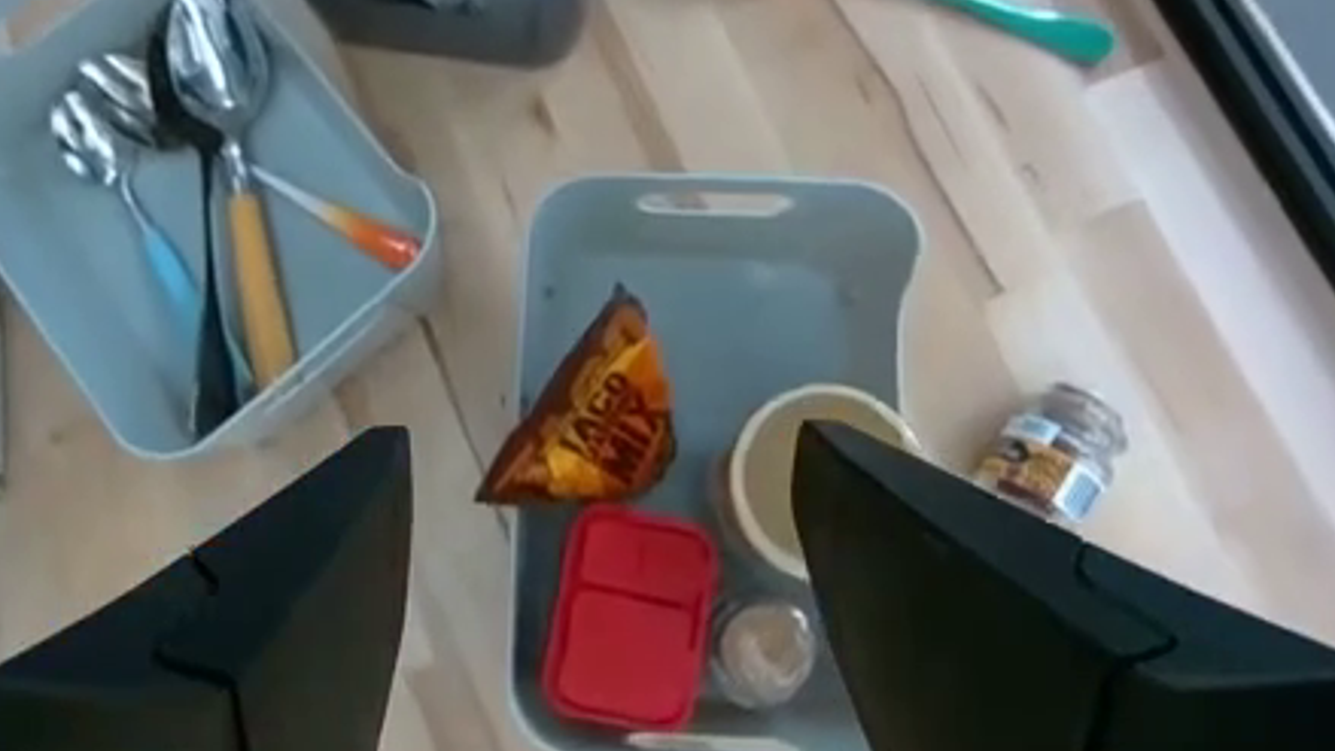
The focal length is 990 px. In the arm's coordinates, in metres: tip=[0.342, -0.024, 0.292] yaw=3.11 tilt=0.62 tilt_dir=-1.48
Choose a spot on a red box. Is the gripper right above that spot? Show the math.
Red box: pixel (631, 621)
Spot straight below the gripper: (621, 541)
Gap right in the picture ≈ 0.003 m
Gap up in the picture ≈ -0.025 m
Picture right, in the arm's axes = (cos(yaw), sin(yaw)) = (cos(3.11), sin(3.11)) = (-1.000, 0.032)
Picture up, in the arm's axes = (-sin(yaw), cos(yaw)) = (-0.032, -1.000)
Move = gap right × picture right + gap up × picture up = 0.003 × (-1.000, 0.032) + (-0.025) × (-0.032, -1.000) = (-0.002, 0.025) m
New position = tip + move = (0.342, -0.024) + (-0.002, 0.025) = (0.340, 0.001) m
Length of the move = √((-0.002)² + 0.025²) = 0.025 m
Lined up (within 0.02 m)? 0.025 ≥ 0.02, so no
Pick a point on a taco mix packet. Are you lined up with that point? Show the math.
Taco mix packet: pixel (582, 415)
Spot straight below the gripper: (621, 541)
Gap right in the picture ≈ -0.012 m
Gap up in the picture ≈ 0.042 m
Picture right, in the arm's axes = (cos(yaw), sin(yaw)) = (cos(3.11), sin(3.11)) = (-1.000, 0.032)
Picture up, in the arm's axes = (-sin(yaw), cos(yaw)) = (-0.032, -1.000)
Move = gap right × picture right + gap up × picture up = -0.012 × (-1.000, 0.032) + 0.042 × (-0.032, -1.000) = (0.011, -0.042) m
New position = tip + move = (0.342, -0.024) + (0.011, -0.042) = (0.353, -0.066) m
Length of the move = √(0.011² + (-0.042)²) = 0.043 m
Lined up (within 0.02 m)? 0.043 ≥ 0.02, so no
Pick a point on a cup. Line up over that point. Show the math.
Cup: pixel (764, 475)
Spot straight below the gripper: (621, 541)
Gap right in the picture ≈ 0.042 m
Gap up in the picture ≈ 0.018 m
Picture right, in the arm's axes = (cos(yaw), sin(yaw)) = (cos(3.11), sin(3.11)) = (-1.000, 0.032)
Picture up, in the arm's axes = (-sin(yaw), cos(yaw)) = (-0.032, -1.000)
Move = gap right × picture right + gap up × picture up = 0.042 × (-1.000, 0.032) + 0.018 × (-0.032, -1.000) = (-0.043, -0.017) m
New position = tip + move = (0.342, -0.024) + (-0.043, -0.017) = (0.299, -0.041) m
Length of the move = √((-0.043)² + (-0.017)²) = 0.046 m
Already lined up (within 0.02 m)? 0.046 ≥ 0.02, so no
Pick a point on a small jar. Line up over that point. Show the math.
Small jar: pixel (1056, 451)
Spot straight below the gripper: (621, 541)
Gap right in the picture ≈ 0.161 m
Gap up in the picture ≈ 0.033 m
Picture right, in the arm's axes = (cos(yaw), sin(yaw)) = (cos(3.11), sin(3.11)) = (-1.000, 0.032)
Picture up, in the arm's axes = (-sin(yaw), cos(yaw)) = (-0.032, -1.000)
Move = gap right × picture right + gap up × picture up = 0.161 × (-1.000, 0.032) + 0.033 × (-0.032, -1.000) = (-0.162, -0.028) m
New position = tip + move = (0.342, -0.024) + (-0.162, -0.028) = (0.180, -0.052) m
Length of the move = √((-0.162)² + (-0.028)²) = 0.164 m
Already lined up (within 0.02 m)? 0.164 ≥ 0.02, so no
